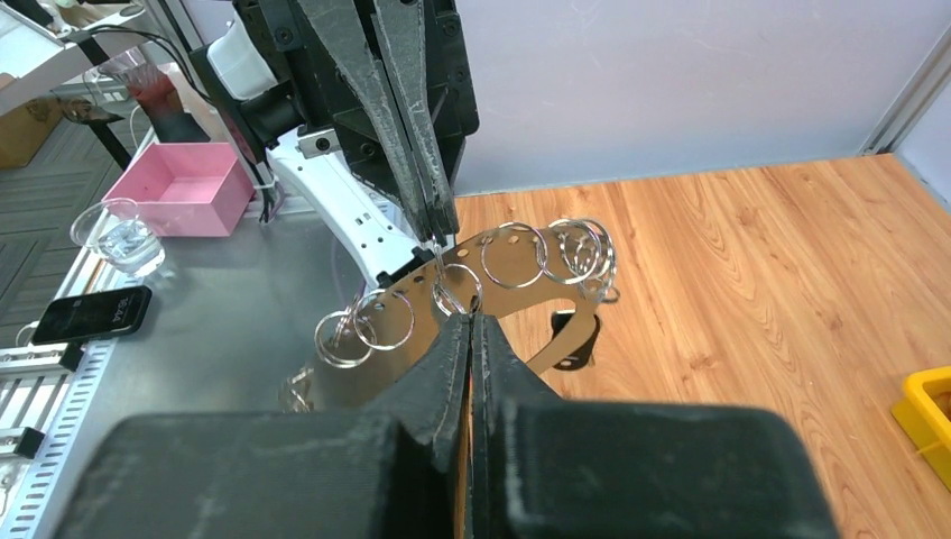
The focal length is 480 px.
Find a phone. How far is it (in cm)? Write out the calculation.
Location: (100, 314)
Opposite edges: (37, 325), (145, 308)
Size in the image = √((145 − 37)² + (325 − 308)²) = 109 px
Actual size ≈ 15.0 cm
Depth = focal length × actual size ÷ size in the image = 480 × 15.0 ÷ 109 = 66.1 cm
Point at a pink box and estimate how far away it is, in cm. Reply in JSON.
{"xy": [186, 182], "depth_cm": 83.1}
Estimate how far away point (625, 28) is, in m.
0.631
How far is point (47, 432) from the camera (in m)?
0.575
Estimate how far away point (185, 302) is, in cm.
68.1
